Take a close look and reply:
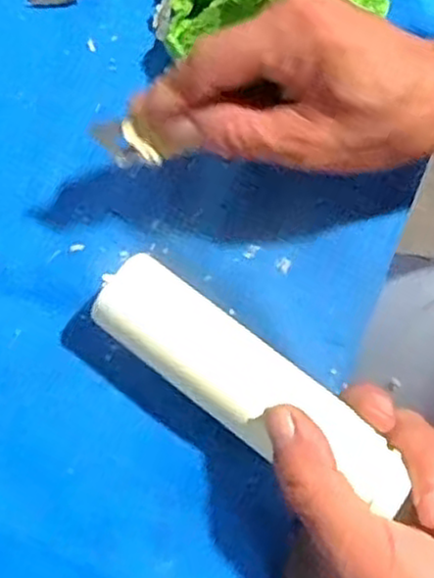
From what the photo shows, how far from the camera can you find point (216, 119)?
0.909ft

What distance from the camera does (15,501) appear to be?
323 mm

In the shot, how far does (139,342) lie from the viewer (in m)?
0.306

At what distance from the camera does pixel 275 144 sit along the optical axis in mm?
274

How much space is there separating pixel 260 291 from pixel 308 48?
119 mm

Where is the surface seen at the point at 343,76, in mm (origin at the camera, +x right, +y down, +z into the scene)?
(47, -79, 254)

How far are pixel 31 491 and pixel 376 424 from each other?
5.64 inches

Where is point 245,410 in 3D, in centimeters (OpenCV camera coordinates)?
(1.2, 4.5, 29.5)

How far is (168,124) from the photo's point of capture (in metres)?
0.286

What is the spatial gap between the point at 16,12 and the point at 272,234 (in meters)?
0.180

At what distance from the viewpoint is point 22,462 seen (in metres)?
0.323

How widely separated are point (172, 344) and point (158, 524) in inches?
2.85

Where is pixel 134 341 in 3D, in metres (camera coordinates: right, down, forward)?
(-0.033, 0.019, 0.308)

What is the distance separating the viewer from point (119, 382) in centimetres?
32.9

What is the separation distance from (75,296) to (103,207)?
4.2 cm

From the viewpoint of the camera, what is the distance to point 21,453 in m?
0.324

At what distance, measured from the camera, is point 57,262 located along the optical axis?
33.7cm
